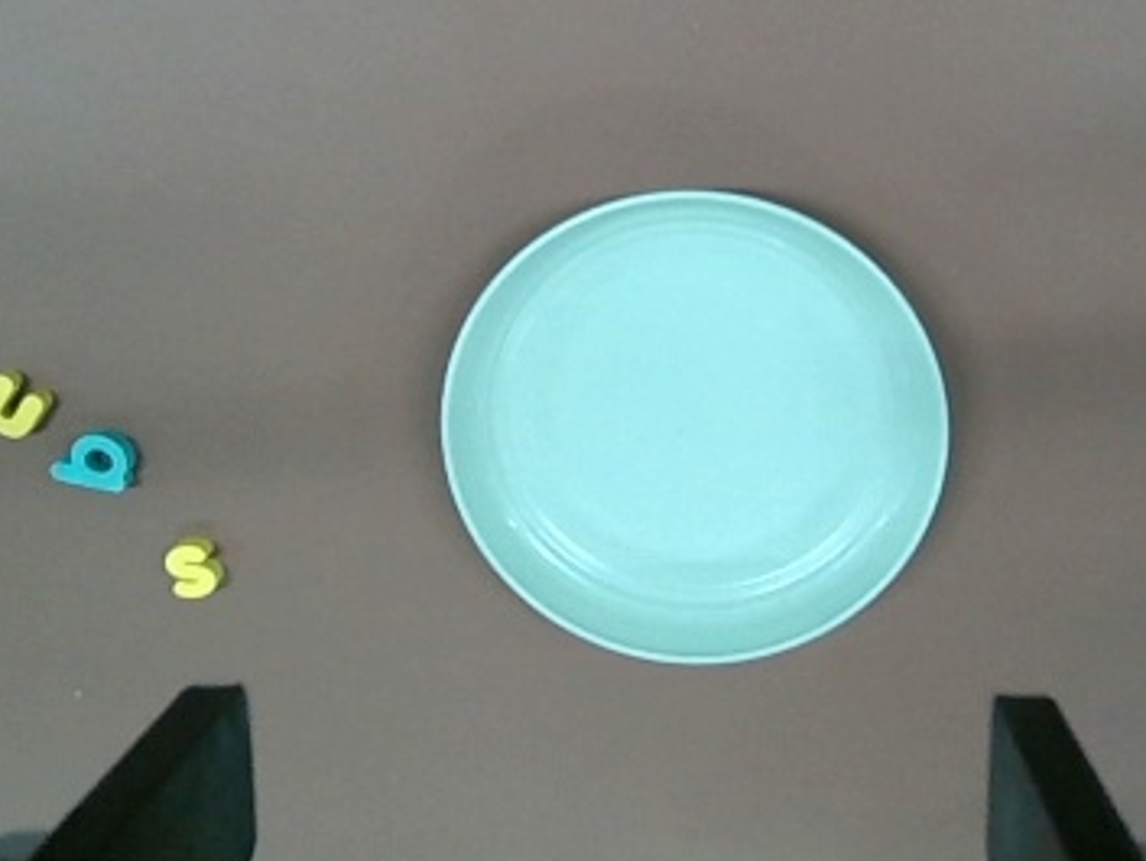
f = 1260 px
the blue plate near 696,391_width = 8 inches.
